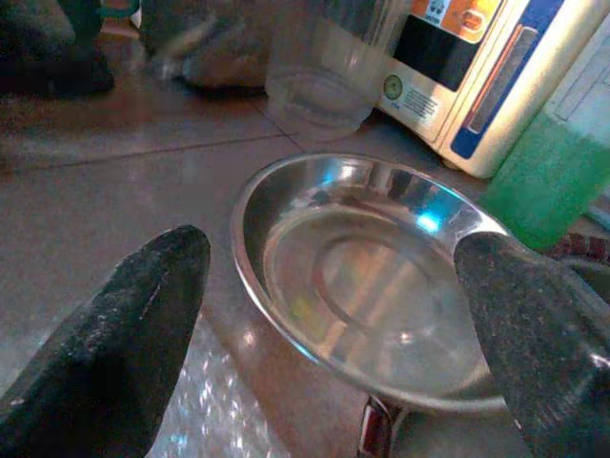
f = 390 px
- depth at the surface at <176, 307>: 78 mm
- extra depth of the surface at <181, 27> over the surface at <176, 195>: 64 mm
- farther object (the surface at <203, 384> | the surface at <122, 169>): The surface at <122, 169>
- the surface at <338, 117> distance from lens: 317 mm
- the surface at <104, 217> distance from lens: 201 mm
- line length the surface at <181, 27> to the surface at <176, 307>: 280 mm
